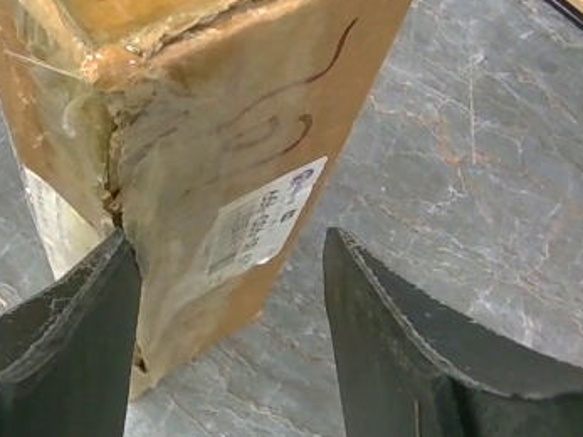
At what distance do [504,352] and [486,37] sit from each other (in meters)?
0.37

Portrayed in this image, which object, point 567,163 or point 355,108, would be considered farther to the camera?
point 567,163

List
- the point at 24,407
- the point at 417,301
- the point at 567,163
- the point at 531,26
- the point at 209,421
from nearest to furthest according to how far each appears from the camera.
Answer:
the point at 24,407 < the point at 417,301 < the point at 209,421 < the point at 567,163 < the point at 531,26

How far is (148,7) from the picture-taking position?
0.330 feet

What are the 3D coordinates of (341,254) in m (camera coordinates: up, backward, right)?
(-0.007, -0.133, 0.010)

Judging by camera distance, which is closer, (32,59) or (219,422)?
(32,59)

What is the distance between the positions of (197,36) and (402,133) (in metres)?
0.29

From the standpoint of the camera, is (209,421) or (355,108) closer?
(355,108)

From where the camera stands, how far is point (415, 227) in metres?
0.35

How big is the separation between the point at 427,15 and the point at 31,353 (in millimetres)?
389

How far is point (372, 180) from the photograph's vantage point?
1.182ft

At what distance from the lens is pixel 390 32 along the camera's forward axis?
139mm

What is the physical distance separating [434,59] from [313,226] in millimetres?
141

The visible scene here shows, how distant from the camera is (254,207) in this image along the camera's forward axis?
0.586 feet

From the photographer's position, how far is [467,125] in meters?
0.39

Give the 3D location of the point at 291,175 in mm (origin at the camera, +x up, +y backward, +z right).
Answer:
(12, -176, 0)

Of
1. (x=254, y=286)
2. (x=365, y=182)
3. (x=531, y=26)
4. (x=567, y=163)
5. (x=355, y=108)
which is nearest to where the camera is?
(x=355, y=108)

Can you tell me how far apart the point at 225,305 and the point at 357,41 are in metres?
0.15

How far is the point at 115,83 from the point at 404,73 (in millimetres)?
324

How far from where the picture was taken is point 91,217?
138 millimetres

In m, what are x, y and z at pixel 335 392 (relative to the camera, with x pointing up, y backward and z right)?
(-0.078, -0.310, 0.019)

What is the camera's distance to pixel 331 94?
146mm

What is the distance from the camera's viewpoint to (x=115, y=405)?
0.12 metres
